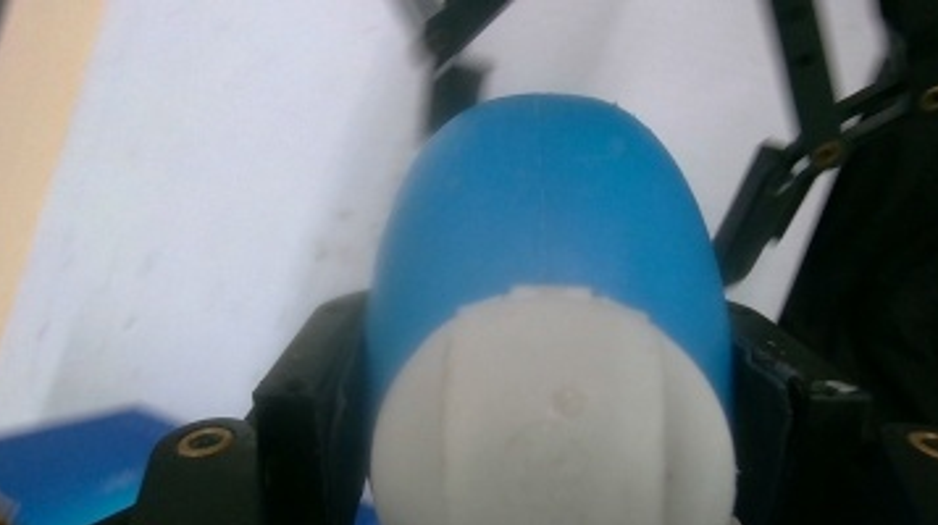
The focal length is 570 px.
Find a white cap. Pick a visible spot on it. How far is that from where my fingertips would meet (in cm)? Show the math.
Where the fingertips would meet: pixel (522, 353), depth ≈ 11.4 cm
White cap: pixel (555, 465), depth ≈ 6.0 cm
Ahead = object depth - fingertip depth = 6.0 - 11.4 = -5.4 cm
Right of the fingertips ≈ -0.1 cm
Down from the fingertips ≈ 0.8 cm
Straight-line distance = √(ahead² + right² + down²) = √((-5.4)² + (-0.1)² + 0.8²) = 5.5 cm
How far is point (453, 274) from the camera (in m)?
0.077
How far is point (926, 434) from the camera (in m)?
0.071
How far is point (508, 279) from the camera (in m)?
0.072
